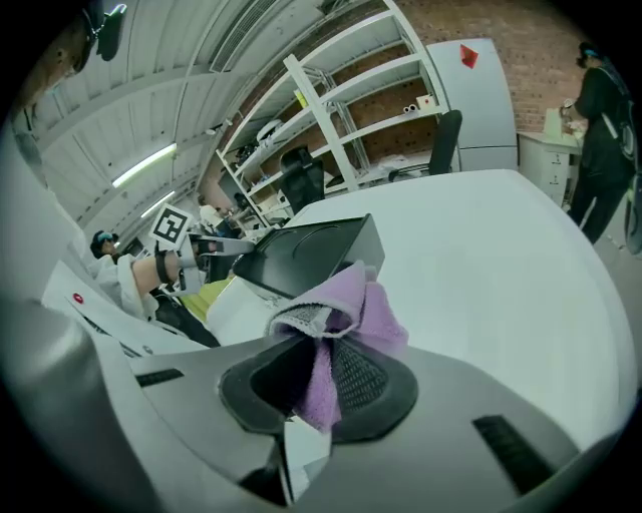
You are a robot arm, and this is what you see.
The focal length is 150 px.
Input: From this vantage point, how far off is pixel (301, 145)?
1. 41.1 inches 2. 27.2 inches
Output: 1
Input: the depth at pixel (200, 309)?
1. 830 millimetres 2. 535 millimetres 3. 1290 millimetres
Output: 3
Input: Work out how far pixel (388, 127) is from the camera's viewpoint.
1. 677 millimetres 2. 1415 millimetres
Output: 2
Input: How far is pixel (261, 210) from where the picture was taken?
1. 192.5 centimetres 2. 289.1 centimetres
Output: 2
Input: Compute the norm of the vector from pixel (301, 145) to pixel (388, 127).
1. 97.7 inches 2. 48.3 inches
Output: 2
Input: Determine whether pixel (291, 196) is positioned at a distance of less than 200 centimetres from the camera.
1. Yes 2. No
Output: 1
